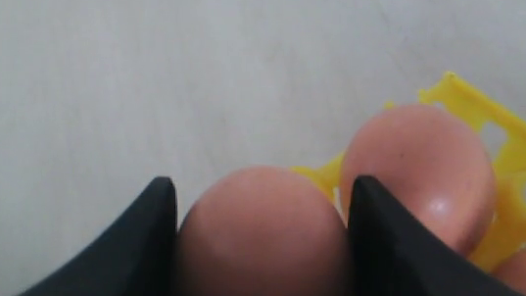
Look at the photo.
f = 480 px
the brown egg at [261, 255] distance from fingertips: 2.9cm
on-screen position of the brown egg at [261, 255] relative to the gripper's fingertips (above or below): below
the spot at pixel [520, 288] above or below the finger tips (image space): below
